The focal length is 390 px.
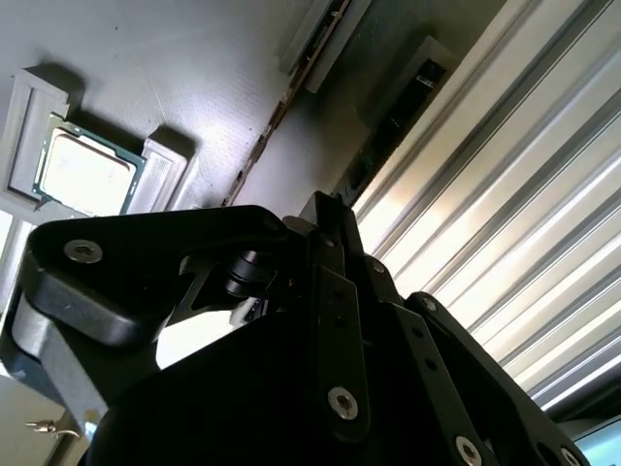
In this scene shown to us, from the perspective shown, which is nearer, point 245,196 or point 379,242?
point 245,196

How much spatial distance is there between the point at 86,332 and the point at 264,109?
11.1 centimetres

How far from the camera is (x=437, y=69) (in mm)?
133

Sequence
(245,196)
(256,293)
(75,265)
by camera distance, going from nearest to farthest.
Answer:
(75,265)
(256,293)
(245,196)

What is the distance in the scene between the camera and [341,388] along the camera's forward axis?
0.064 metres

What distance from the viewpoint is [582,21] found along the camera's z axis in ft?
0.478

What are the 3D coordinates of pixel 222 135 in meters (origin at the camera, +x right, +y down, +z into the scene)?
(-0.036, -0.040, 0.158)

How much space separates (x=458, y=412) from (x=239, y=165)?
0.127m

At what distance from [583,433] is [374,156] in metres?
0.221

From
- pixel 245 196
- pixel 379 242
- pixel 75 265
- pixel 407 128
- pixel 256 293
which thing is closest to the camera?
pixel 75 265

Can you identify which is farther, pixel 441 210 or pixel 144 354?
pixel 441 210

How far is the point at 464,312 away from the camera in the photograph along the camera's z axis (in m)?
0.218

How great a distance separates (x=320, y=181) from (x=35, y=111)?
0.114 meters

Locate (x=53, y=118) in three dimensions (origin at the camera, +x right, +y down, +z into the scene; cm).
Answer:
(-9.7, -4.3, 14.4)

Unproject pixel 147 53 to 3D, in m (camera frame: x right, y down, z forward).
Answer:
(-0.060, -0.067, 0.142)

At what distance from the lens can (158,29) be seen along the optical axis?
138 mm

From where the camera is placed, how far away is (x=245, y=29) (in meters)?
0.139

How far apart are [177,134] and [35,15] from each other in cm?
6.1

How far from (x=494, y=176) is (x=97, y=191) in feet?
0.572

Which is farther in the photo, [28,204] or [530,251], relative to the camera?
[530,251]

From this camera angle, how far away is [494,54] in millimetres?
151

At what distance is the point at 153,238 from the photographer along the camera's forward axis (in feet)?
0.275

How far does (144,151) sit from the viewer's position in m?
0.152
